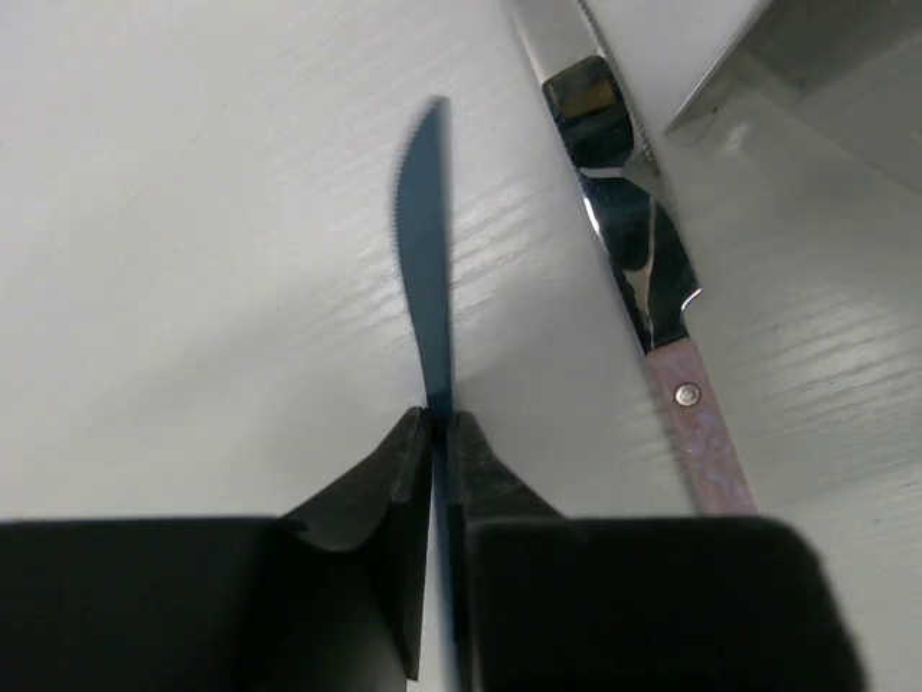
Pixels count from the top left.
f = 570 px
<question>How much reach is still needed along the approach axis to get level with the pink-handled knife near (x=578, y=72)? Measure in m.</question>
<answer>0.046 metres</answer>
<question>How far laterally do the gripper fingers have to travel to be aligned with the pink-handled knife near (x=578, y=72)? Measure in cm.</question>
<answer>3.1 centimetres right</answer>
